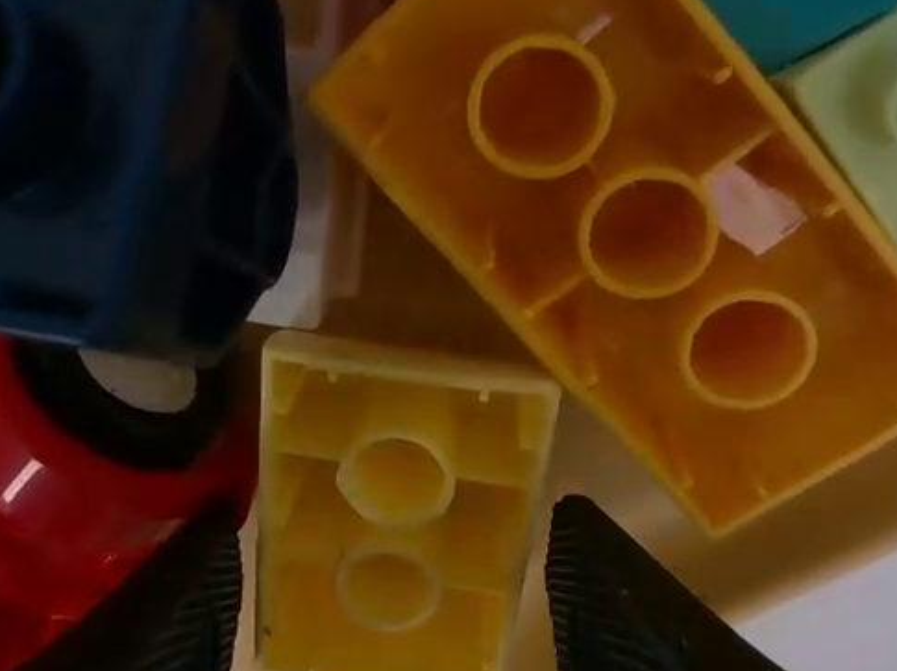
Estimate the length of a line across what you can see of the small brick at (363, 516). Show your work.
Actual size: about 3.3 cm
Edge pixels: (258, 500), (526, 543)
Size in the image = sqrt((526 - 258)^2 + (543 - 500)^2) = 271 px
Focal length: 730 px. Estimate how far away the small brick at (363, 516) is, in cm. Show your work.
Distance from the camera = focal length * actual size / size in the image = 730 * 3.3 / 271 = 8.9 cm
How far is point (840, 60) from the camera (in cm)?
6.6
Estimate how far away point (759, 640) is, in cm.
11.1
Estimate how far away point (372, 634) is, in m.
0.092
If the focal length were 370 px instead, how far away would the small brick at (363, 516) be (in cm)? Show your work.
Distance from the camera = focal length * actual size / size in the image = 370 * 3.3 / 271 = 4.5 cm
